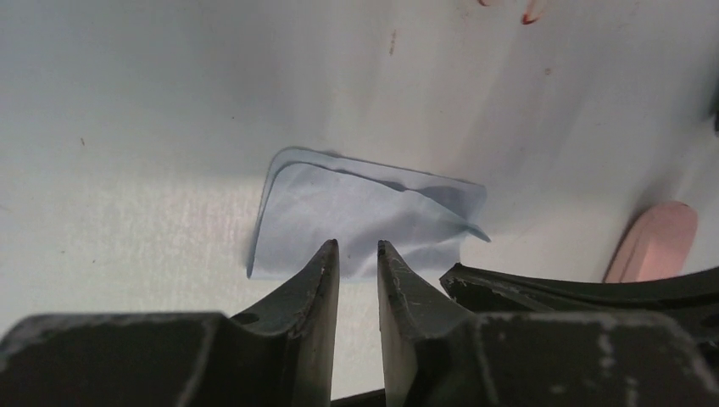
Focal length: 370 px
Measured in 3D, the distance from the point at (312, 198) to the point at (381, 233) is 5.0 cm.
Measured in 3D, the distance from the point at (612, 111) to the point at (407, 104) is 17.0 cm.
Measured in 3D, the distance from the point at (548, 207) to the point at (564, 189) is 1.8 cm.
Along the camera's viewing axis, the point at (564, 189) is 26.9 cm out.
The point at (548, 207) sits 27.0 cm from the camera.
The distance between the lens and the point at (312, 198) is 18.0 cm.
